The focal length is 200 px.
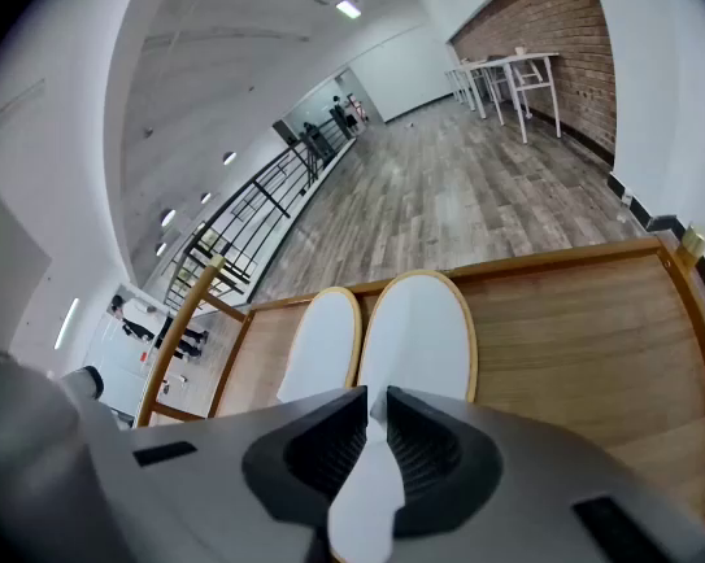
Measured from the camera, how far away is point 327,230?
88.95 inches

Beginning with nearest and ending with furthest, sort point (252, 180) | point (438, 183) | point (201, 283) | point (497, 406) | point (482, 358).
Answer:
point (497, 406)
point (482, 358)
point (201, 283)
point (438, 183)
point (252, 180)

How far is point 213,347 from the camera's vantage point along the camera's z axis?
8.448 feet

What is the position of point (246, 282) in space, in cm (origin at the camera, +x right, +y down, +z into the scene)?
(-145.0, -0.3, 254.8)

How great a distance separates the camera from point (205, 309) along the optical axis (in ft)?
11.829

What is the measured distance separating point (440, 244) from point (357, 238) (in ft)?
2.650

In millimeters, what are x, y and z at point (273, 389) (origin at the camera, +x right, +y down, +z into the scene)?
(-114, 150, 247)

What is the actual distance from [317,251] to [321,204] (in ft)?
4.501

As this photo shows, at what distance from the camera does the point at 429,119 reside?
3.042 m

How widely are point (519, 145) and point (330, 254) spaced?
6.676 feet

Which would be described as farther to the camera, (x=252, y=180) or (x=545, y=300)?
(x=252, y=180)

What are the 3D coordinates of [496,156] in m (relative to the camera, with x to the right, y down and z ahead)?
(1.215, -1.121, 1.295)

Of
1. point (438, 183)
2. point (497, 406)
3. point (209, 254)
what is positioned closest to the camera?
point (497, 406)

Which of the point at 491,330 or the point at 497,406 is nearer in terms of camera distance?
the point at 497,406

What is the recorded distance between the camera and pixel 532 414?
0.081 metres

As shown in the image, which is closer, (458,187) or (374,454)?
(374,454)

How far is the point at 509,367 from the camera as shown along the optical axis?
10.9 cm

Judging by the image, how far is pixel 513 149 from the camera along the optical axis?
121.9 centimetres

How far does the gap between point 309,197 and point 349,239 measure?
7.935 feet

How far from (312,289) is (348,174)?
261.4cm

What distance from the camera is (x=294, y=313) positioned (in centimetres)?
32.1

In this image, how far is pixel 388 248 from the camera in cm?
138.6

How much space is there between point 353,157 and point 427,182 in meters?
3.135
